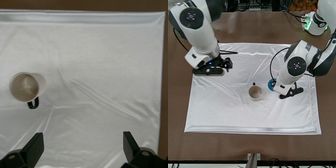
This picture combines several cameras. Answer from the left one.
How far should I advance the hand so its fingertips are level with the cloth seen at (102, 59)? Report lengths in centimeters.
30.7

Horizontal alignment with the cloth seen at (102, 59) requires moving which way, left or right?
right

